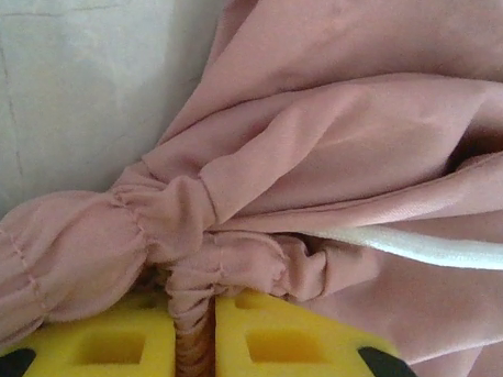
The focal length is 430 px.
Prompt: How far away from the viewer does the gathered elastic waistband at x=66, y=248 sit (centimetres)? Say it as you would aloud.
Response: seven centimetres

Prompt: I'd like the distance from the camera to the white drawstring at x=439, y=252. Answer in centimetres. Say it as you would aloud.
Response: nine centimetres

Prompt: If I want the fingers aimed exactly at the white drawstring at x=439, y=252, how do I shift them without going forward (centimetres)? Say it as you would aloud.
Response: right: five centimetres; up: one centimetre

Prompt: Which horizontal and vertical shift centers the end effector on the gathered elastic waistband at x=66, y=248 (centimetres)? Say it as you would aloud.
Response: left: two centimetres; up: three centimetres

